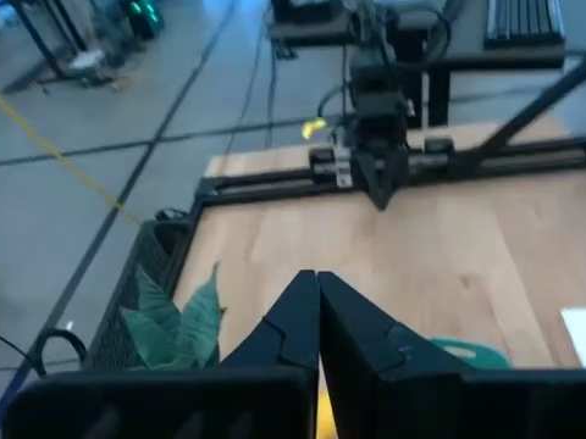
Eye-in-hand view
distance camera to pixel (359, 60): 53 cm
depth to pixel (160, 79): 372 cm
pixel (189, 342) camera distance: 38 cm
